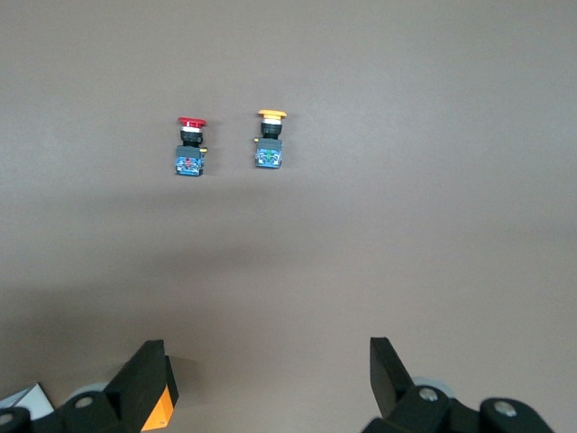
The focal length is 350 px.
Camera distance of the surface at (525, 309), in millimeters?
561 millimeters.

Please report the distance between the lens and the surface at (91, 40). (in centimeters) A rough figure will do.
47 centimeters.

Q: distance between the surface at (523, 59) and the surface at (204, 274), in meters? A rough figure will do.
0.56 meters.

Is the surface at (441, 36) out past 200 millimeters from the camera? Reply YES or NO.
YES.

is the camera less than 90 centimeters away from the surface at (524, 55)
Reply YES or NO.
YES.

